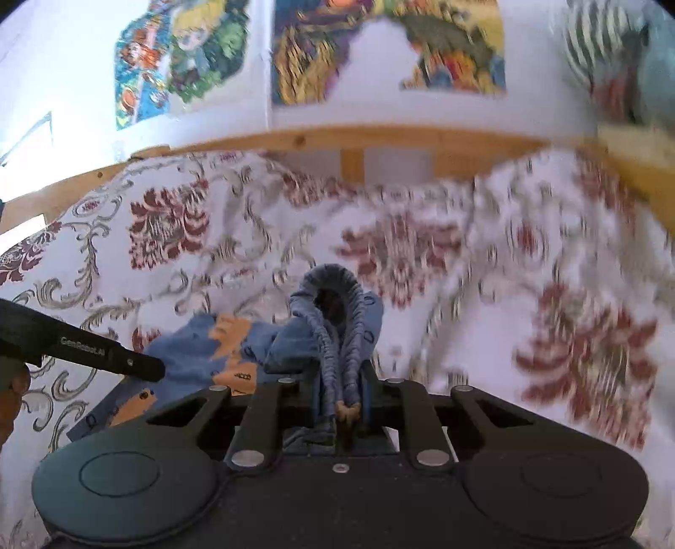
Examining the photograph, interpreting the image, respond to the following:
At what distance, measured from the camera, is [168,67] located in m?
0.61

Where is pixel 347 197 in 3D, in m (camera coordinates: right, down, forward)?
(0.010, -0.166, 0.542)

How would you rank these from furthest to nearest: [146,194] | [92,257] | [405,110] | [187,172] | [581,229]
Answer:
1. [405,110]
2. [187,172]
3. [146,194]
4. [92,257]
5. [581,229]

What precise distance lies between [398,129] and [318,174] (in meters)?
0.19

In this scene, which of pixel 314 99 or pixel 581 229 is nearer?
pixel 581 229

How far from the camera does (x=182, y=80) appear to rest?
62.6 centimetres

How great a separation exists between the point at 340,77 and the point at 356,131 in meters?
0.15

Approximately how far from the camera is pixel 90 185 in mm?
517

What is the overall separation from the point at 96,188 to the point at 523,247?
2.488 feet

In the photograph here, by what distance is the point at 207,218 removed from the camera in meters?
0.45

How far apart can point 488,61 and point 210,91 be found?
26.50 inches

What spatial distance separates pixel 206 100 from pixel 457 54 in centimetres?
61.9

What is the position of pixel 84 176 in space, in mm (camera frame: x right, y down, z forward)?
(-584, -259, 499)

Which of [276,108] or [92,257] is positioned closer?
[92,257]

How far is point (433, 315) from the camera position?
0.29 meters

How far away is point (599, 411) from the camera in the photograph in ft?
0.53

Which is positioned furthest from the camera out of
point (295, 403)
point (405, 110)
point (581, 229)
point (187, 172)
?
point (405, 110)

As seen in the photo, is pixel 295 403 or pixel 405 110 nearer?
pixel 295 403

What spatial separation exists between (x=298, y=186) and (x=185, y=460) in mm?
562

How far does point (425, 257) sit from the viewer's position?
36.3 cm

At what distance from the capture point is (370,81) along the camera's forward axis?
0.58 metres

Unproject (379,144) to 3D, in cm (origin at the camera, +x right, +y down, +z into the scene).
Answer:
(7.7, -29.7, 59.0)

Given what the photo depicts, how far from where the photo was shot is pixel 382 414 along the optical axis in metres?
0.09
